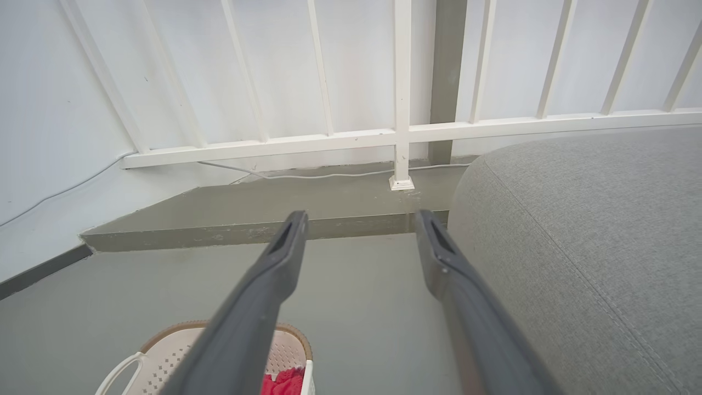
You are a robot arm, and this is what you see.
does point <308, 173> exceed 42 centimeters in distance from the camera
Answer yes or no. Yes
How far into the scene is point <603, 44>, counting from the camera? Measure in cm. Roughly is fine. 66 centimeters
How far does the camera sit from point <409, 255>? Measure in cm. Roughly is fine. 70 centimeters
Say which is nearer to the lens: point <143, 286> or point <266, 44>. Point <143, 286>
